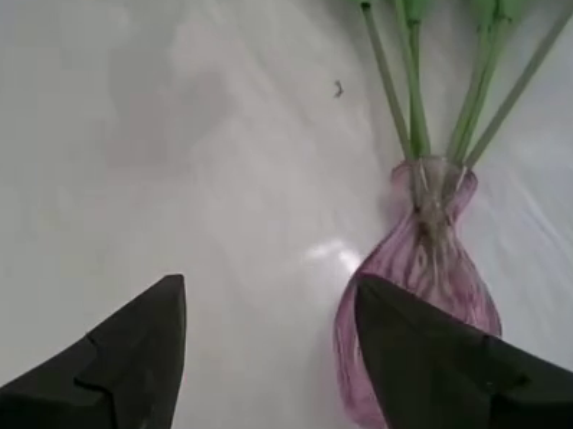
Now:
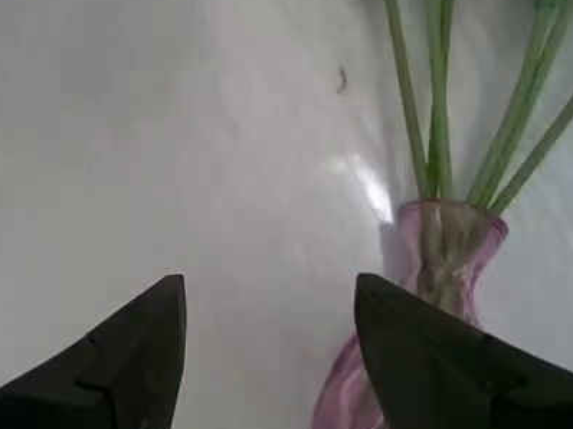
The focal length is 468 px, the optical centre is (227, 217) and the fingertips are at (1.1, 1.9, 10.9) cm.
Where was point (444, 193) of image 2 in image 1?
[425, 153]
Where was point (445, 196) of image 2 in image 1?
[426, 154]
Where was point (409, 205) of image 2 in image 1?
[397, 168]
